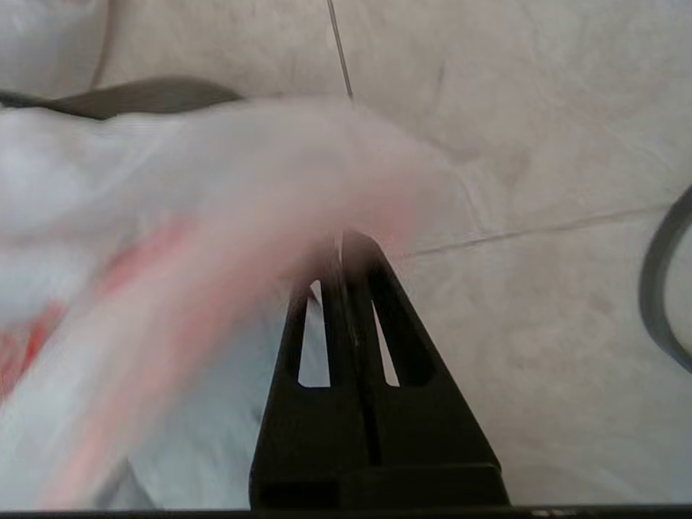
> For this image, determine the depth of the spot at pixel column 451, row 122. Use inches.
15.6 inches
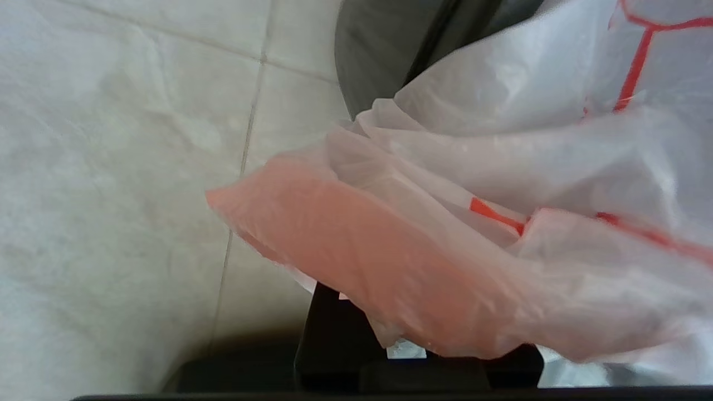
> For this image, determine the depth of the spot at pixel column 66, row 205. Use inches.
15.4 inches
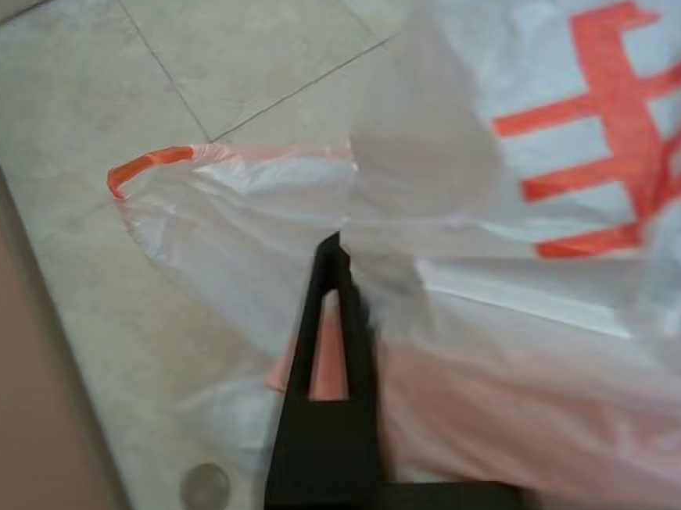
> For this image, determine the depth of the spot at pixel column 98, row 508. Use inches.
19.9 inches
